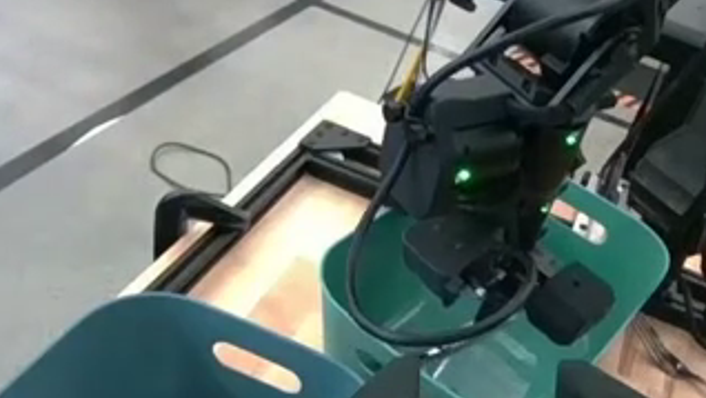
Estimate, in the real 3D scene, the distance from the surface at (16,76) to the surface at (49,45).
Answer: 0.231 metres
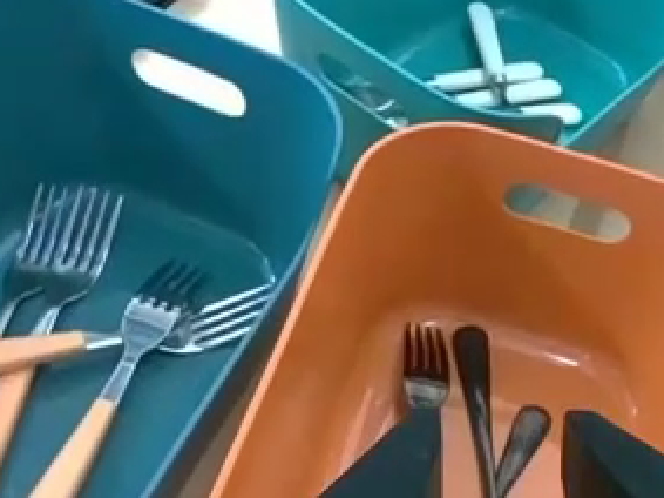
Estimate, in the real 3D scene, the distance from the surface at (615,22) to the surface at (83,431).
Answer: 0.449 metres
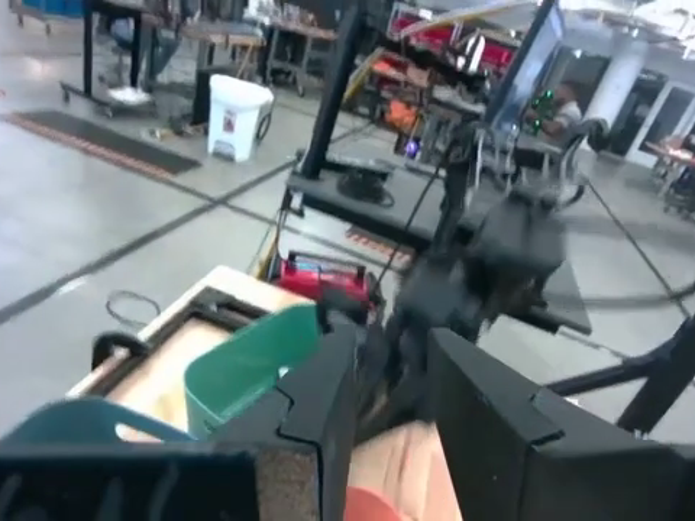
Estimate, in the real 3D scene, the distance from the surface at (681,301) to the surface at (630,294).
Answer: 0.512 metres
